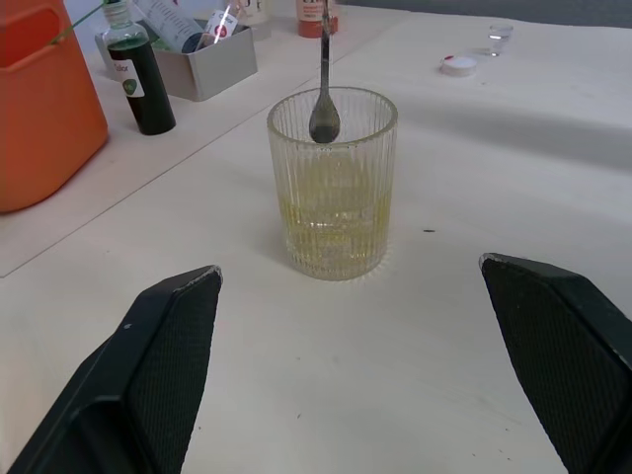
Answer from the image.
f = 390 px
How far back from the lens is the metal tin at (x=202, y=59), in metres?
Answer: 0.432 metres
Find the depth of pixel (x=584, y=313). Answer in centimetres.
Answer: 6.6 centimetres
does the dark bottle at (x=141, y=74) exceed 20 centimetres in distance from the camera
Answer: yes
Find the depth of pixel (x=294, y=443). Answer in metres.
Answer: 0.172 metres
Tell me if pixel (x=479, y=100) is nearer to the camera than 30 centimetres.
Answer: no
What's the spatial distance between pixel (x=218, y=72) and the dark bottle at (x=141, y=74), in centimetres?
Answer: 11.5 centimetres
